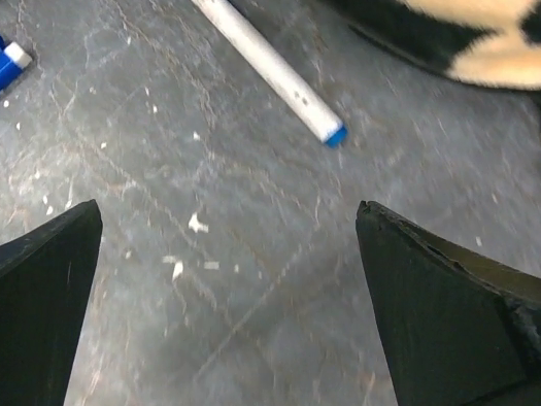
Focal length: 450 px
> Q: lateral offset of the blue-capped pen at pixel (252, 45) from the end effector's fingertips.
1.2 centimetres to the right, roughly.
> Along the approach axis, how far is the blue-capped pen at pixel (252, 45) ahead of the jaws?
That'd be 11.3 centimetres.
